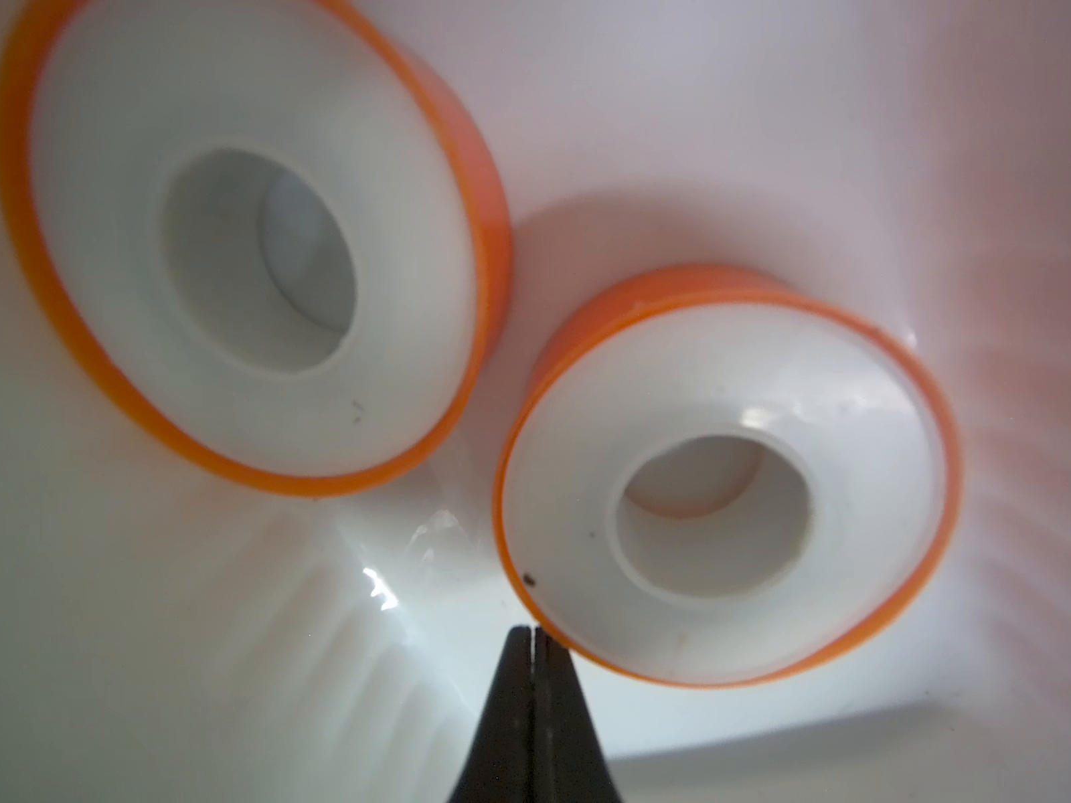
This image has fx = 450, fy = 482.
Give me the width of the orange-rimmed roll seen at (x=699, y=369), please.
6.7cm
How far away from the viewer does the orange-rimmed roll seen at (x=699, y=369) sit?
6.2cm
